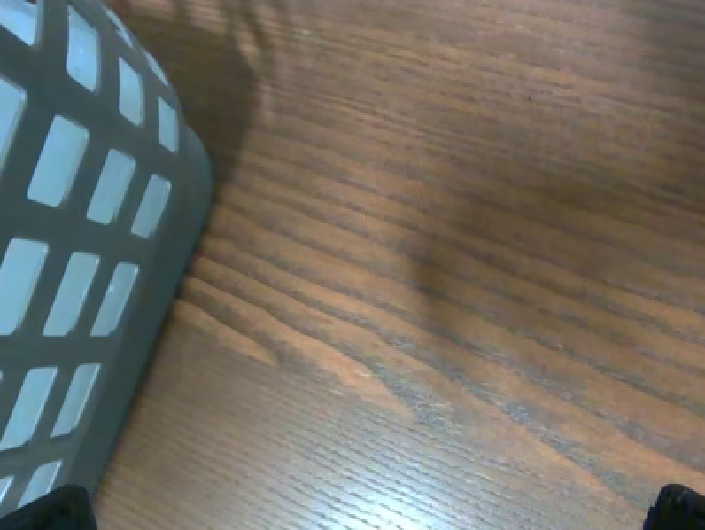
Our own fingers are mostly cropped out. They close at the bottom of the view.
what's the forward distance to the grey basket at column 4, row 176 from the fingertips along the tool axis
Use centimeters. 5.3 cm
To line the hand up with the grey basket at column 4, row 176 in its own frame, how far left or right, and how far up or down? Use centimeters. 7.7 cm to the left and 4.5 cm up
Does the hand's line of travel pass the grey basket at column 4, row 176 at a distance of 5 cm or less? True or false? false
